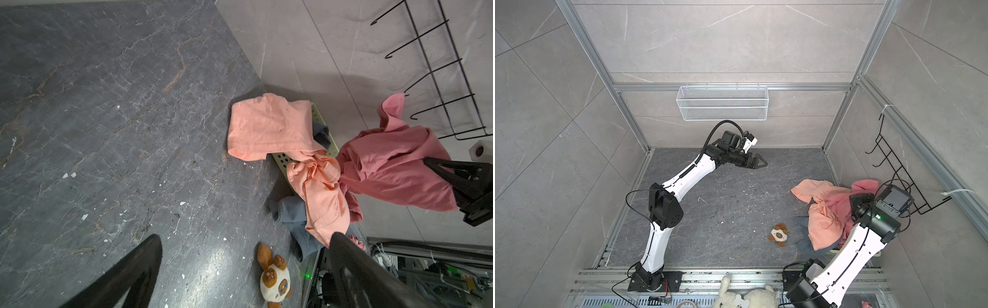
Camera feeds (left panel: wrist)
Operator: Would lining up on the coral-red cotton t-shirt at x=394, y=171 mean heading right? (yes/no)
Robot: Yes.
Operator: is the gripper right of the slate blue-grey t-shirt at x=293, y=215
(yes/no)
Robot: No.
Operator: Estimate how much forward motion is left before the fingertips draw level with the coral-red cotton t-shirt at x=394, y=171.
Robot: 20.5 centimetres.
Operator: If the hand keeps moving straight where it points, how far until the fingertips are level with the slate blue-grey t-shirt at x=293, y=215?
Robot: 21.1 centimetres.
